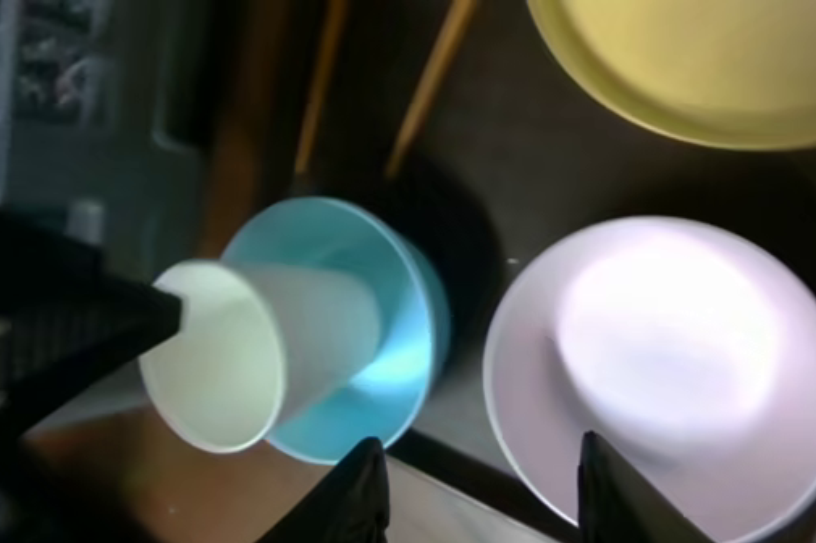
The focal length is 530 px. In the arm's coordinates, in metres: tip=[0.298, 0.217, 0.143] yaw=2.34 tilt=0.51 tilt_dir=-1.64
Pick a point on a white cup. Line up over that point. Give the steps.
White cup: pixel (277, 338)
Where the gripper would land: (589, 353)
Offset right in the picture ≈ -0.098 m
Offset up in the picture ≈ 0.012 m
Picture right, in the arm's axes = (cos(yaw), sin(yaw)) = (cos(2.34), sin(2.34)) = (-0.696, 0.718)
Picture up, in the arm's axes = (-sin(yaw), cos(yaw)) = (-0.718, -0.696)
Move = offset right · picture right + offset up · picture up = -0.098 · (-0.696, 0.718) + 0.012 · (-0.718, -0.696) = (0.060, -0.079) m
Target = tip + move = (0.298, 0.217) + (0.060, -0.079) = (0.358, 0.138) m
Distance to move = √(0.060² + (-0.079)²) = 0.099 m
Lined up before moving (within 0.02 m)? 0.099 ≥ 0.02, so no
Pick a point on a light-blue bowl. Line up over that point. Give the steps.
Light-blue bowl: pixel (312, 231)
Where the gripper would land: (589, 353)
Offset right in the picture ≈ -0.130 m
Offset up in the picture ≈ 0.053 m
Picture right, in the arm's axes = (cos(yaw), sin(yaw)) = (cos(2.34), sin(2.34)) = (-0.696, 0.718)
Picture up, in the arm's axes = (-sin(yaw), cos(yaw)) = (-0.718, -0.696)
Move = offset right · picture right + offset up · picture up = -0.130 · (-0.696, 0.718) + 0.053 · (-0.718, -0.696) = (0.052, -0.130) m
Target = tip + move = (0.298, 0.217) + (0.052, -0.130) = (0.350, 0.087) m
Distance to move = √(0.052² + (-0.130)²) = 0.140 m
Lined up before moving (within 0.02 m)? 0.140 ≥ 0.02, so no
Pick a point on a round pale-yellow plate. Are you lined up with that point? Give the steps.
Round pale-yellow plate: pixel (732, 73)
Where the gripper would land: (589, 353)
Offset right in the picture ≈ 0.053 m
Offset up in the picture ≈ 0.113 m
Picture right, in the arm's axes = (cos(yaw), sin(yaw)) = (cos(2.34), sin(2.34)) = (-0.696, 0.718)
Picture up, in the arm's axes = (-sin(yaw), cos(yaw)) = (-0.718, -0.696)
Move = offset right · picture right + offset up · picture up = 0.053 · (-0.696, 0.718) + 0.113 · (-0.718, -0.696) = (-0.118, -0.041) m
Target = tip + move = (0.298, 0.217) + (-0.118, -0.041) = (0.180, 0.176) m
Distance to move = √((-0.118)² + (-0.041)²) = 0.125 m
Lined up (within 0.02 m)? 0.125 ≥ 0.02, so no
